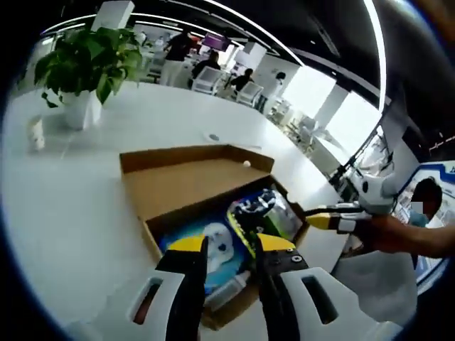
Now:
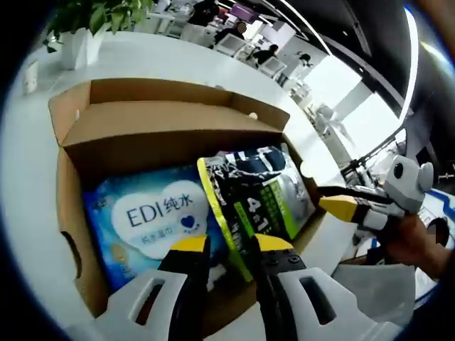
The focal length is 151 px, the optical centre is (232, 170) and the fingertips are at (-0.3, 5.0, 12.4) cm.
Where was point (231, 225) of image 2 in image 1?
[251, 244]
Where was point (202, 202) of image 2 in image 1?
[227, 234]
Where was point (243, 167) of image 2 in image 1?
[250, 209]
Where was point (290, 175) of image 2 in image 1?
[280, 204]
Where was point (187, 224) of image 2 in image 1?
[222, 249]
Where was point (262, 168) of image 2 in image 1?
[261, 206]
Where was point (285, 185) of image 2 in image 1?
[278, 213]
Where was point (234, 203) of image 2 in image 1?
[249, 231]
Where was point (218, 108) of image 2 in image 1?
[219, 162]
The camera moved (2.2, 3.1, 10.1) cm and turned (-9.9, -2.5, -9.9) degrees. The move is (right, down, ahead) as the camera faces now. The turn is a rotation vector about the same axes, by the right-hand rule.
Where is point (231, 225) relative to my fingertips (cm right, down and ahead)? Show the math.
Same point in image 1: (251, 244)
Lens distortion: too large to triangulate
Depth by eye ~ 12.1 cm
Right of the camera ~ -0.1 cm
Down from the camera ~ 4.6 cm
From the fingertips = (right, down, depth) - fingertips = (-0.1, 4.6, 12.1) - (-0.3, 5.0, 12.4) = (0.2, -0.4, -0.3) cm
Is that point where the fingertips would close? yes
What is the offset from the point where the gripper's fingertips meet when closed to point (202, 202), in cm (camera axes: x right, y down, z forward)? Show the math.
Same point in image 1: (227, 234)
Lens distortion: small
Without the rotation = (227, 234) rotated by (9.9, 2.5, 9.9) degrees = (226, 204)
Parallax in x = 226 - 202 = 24 px
Pixels from centre = 226 - 232 = -6 px
Depth = (focal length * move right - pixels from centre * move ahead) / parallax = (151 * 2.2 - (-6) * 10.1) / 24 = (332.2 - (-60.6)) / 24 = 392.8 / 24 = 16.4 cm
Right of the camera ~ -3.4 cm
Down from the camera ~ 3.7 cm
From the fingertips = (right, down, depth) - fingertips = (-3.4, 3.7, 16.4) - (-0.3, 5.0, 12.4) = (-3.1, -1.3, 4.0) cm
Is that point where the fingertips would close? no
